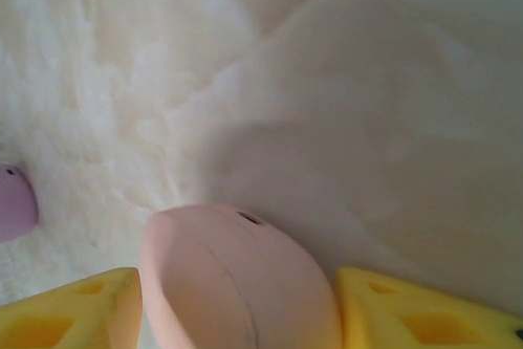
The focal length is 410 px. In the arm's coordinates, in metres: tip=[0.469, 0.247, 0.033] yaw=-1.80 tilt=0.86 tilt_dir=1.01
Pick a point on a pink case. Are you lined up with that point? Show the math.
Pink case: at (235, 296)
Going straight down, the gripper lands at: (237, 288)
Error right in the image ≈ 0.008 m
Error up in the image ≈ 0.005 m
Image right, in the arm's axes = (cos(yaw), sin(yaw)) = (cos(-1.80), sin(-1.80)) = (-0.227, -0.974)
Image up, in the arm's axes = (-sin(yaw), cos(yaw)) = (0.974, -0.227)
Move = error right × image right + error up × image up = 0.008 × (-0.227, -0.974) + 0.005 × (0.974, -0.227) = (0.003, -0.009) m
Goal = tip + move = (0.469, 0.247) + (0.003, -0.009) = (0.472, 0.238) m
Length of the move = √(0.003² + (-0.009)²) = 0.009 m
Lined up (within 0.02 m)? 0.009 < 0.02, so yes
